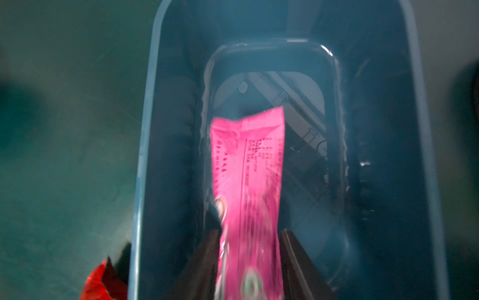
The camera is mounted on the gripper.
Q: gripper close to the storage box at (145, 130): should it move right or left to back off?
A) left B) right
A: B
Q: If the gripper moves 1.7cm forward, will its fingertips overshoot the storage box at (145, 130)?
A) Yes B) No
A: B
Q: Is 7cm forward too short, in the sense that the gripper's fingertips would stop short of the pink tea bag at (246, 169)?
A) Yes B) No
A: B
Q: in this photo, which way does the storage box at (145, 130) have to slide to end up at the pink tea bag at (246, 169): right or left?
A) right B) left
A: A
